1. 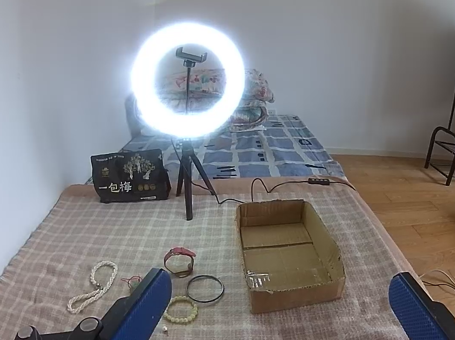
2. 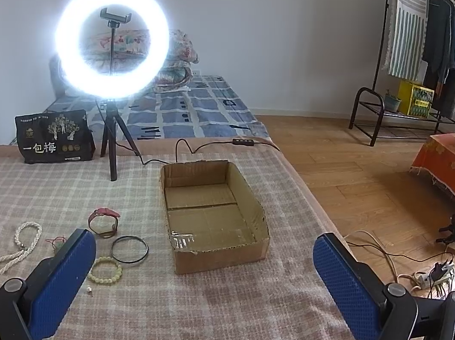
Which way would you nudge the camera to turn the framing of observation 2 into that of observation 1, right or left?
left
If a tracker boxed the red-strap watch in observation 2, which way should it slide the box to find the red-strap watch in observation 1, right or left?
right
